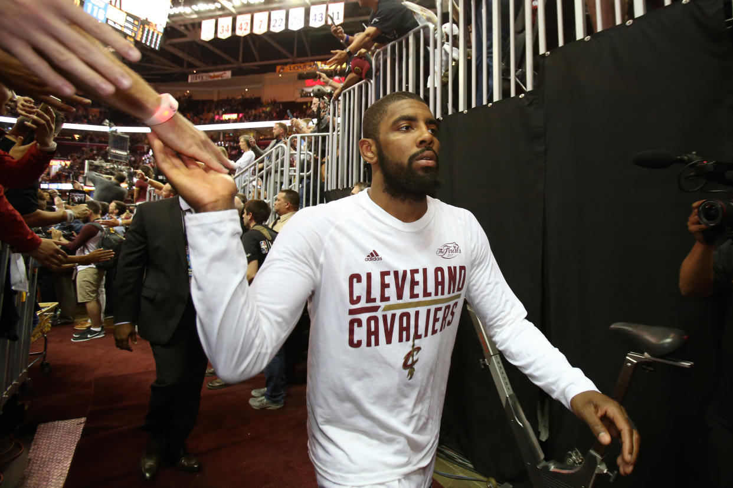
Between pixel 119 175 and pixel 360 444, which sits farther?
pixel 119 175

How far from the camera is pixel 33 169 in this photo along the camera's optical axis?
256 cm

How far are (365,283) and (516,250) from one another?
1.72m

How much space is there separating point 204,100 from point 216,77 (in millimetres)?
3392

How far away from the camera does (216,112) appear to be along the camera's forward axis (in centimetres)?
3139

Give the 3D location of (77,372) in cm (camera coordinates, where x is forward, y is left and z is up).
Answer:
(511, 380, -169)

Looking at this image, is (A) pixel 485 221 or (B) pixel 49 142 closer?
(B) pixel 49 142

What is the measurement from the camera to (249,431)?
12.0 ft

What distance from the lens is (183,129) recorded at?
96cm

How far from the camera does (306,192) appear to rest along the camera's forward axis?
7500 mm

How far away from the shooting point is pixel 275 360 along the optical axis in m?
4.10

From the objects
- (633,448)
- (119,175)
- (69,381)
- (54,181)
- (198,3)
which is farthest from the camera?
(54,181)

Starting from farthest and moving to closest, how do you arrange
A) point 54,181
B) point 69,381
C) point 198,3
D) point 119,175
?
point 54,181, point 198,3, point 119,175, point 69,381

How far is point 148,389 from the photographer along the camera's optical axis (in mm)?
4555

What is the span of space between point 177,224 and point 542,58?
2831 millimetres

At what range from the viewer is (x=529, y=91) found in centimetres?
263

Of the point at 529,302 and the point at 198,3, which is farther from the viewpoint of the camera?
the point at 198,3

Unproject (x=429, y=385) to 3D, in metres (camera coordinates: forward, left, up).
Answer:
(1.48, -0.24, -0.54)

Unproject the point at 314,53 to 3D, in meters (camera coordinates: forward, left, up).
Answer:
(26.48, 3.52, 12.97)

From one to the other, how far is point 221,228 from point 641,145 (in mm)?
2120

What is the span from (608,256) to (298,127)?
721 cm

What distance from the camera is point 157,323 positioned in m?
2.88

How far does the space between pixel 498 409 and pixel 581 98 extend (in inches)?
86.0
